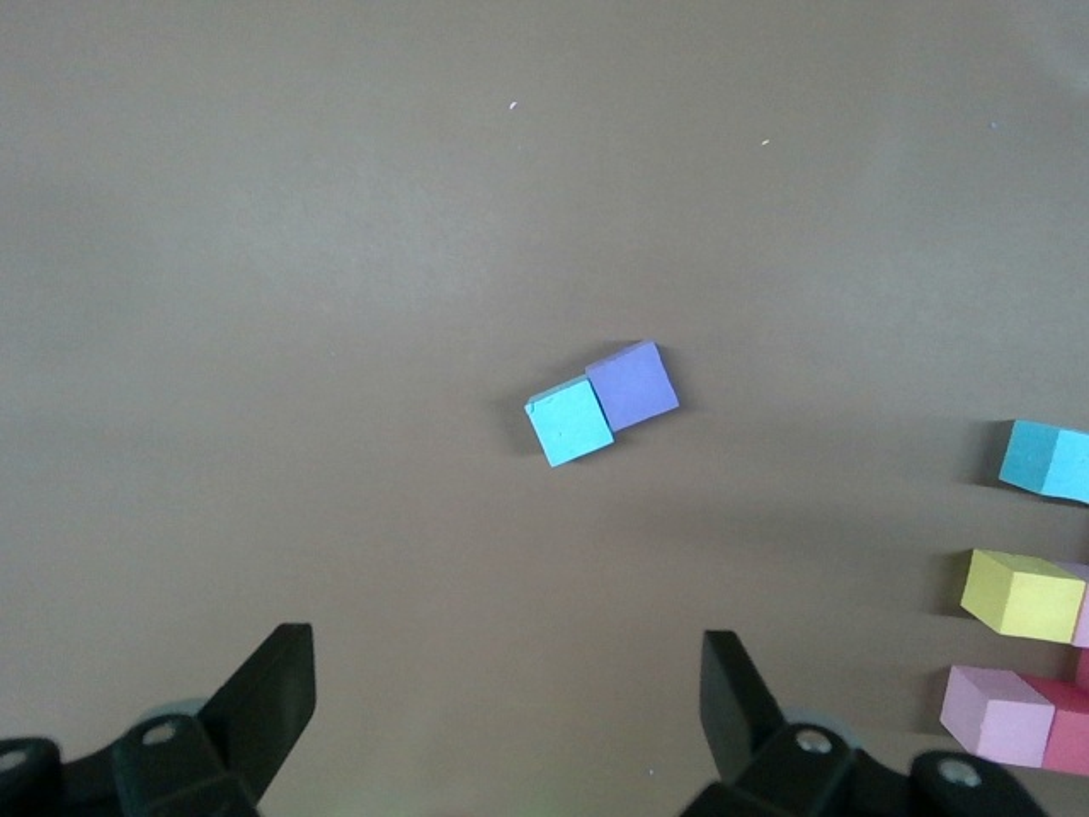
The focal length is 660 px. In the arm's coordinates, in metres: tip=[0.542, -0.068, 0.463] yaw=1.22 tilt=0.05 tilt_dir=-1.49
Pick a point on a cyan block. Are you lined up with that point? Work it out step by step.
Cyan block: at (565, 412)
Where the gripper would land: (560, 436)
Error right in the picture ≈ 0.006 m
Error up in the picture ≈ 0.020 m
Picture right, in the arm's axes = (cos(yaw), sin(yaw)) = (cos(1.22), sin(1.22)) = (0.344, 0.939)
Picture up, in the arm's axes = (-sin(yaw), cos(yaw)) = (-0.939, 0.344)
Move = error right × picture right + error up × picture up = 0.006 × (0.344, 0.939) + 0.020 × (-0.939, 0.344) = (-0.017, 0.013) m
Target = tip + move = (0.542, -0.068) + (-0.017, 0.013) = (0.525, -0.055) m
Length of the move = √((-0.017)² + 0.013²) = 0.021 m
Lined up (within 0.02 m)? 0.021 ≥ 0.02, so no
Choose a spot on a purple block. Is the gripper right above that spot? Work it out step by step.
Purple block: at (630, 382)
Where the gripper would land: (560, 436)
Error right in the picture ≈ 0.061 m
Error up in the picture ≈ 0.046 m
Picture right, in the arm's axes = (cos(yaw), sin(yaw)) = (cos(1.22), sin(1.22)) = (0.344, 0.939)
Picture up, in the arm's axes = (-sin(yaw), cos(yaw)) = (-0.939, 0.344)
Move = error right × picture right + error up × picture up = 0.061 × (0.344, 0.939) + 0.046 × (-0.939, 0.344) = (-0.022, 0.073) m
Target = tip + move = (0.542, -0.068) + (-0.022, 0.073) = (0.520, 0.005) m
Length of the move = √((-0.022)² + 0.073²) = 0.076 m
Lined up (within 0.02 m)? 0.076 ≥ 0.02, so no
